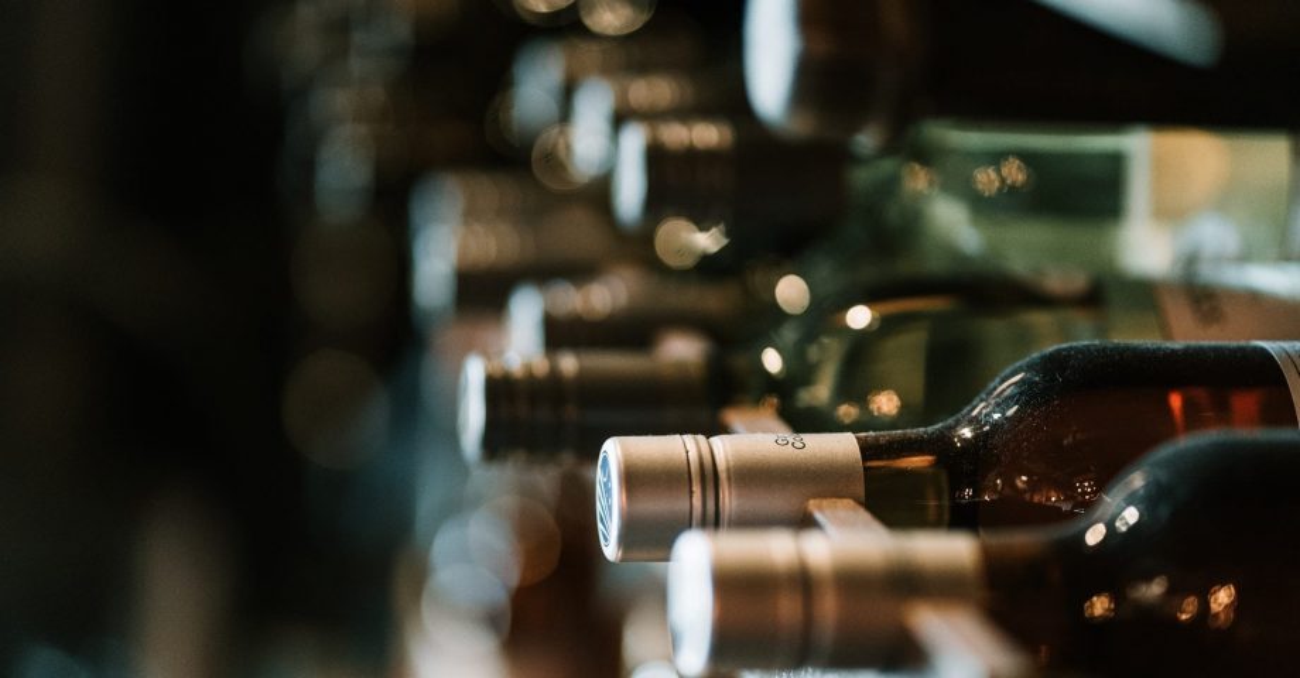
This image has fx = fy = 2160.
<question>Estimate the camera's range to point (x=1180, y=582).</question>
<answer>36.9 centimeters</answer>
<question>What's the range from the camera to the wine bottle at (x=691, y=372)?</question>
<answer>52.6 centimeters</answer>
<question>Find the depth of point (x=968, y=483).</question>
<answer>42.8 centimeters</answer>
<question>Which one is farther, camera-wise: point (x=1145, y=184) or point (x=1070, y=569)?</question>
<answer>point (x=1145, y=184)</answer>
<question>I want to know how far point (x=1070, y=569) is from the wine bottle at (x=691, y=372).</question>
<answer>16.7 centimeters</answer>
